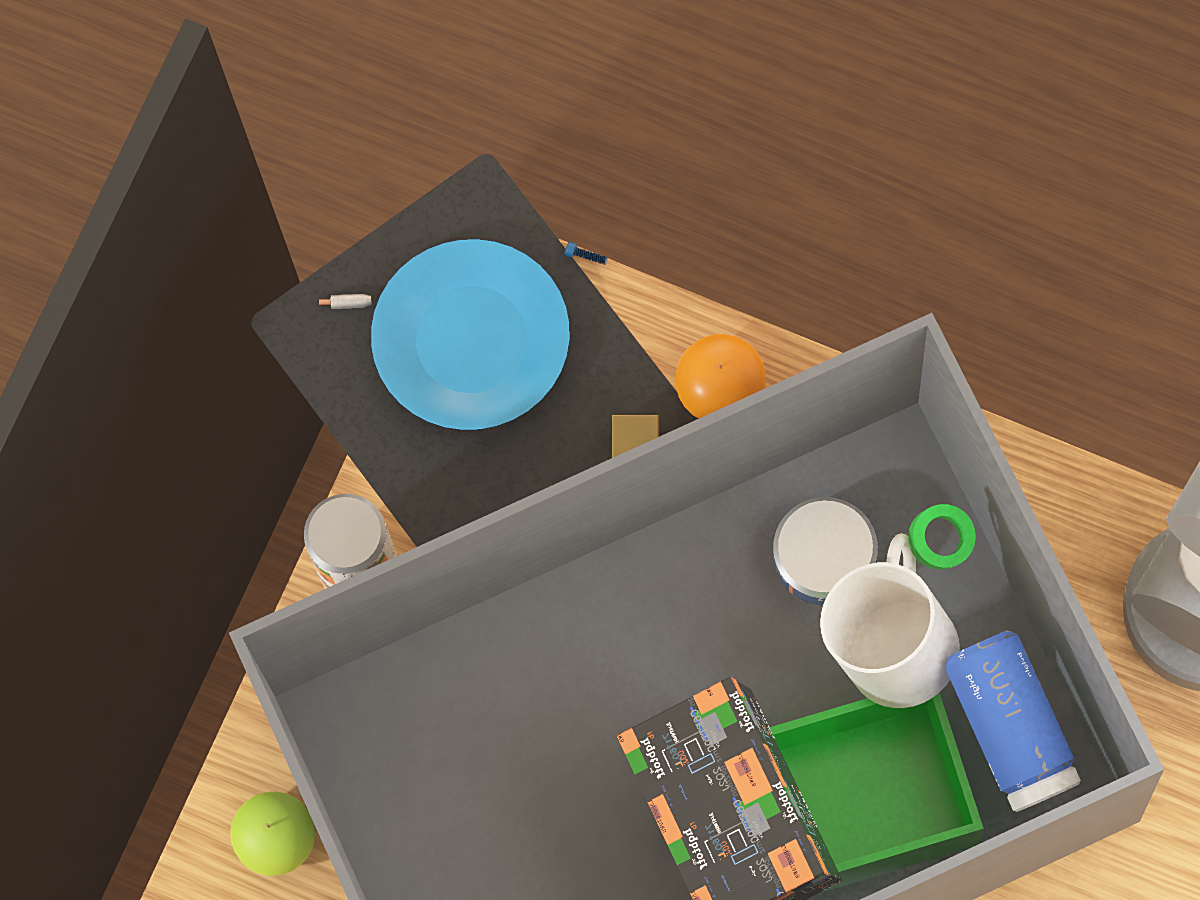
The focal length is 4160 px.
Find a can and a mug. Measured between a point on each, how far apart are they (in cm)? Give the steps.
Can: at (346, 538), depth ≈ 331.7 cm
Mug: at (889, 631), depth ≈ 332.2 cm
Difference across the image ≈ 44.0 cm
Depth difference = 332.2 - 331.7 = 0.5 cm
Distance = √(difference across the image² + depth difference²) = √(44.0² + 0.5²) = 44.0 cm
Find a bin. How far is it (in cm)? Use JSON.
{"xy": [882, 785], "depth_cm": 336.4}
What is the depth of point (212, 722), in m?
4.331
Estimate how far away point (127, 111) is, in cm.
451.6
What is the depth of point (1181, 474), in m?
4.359
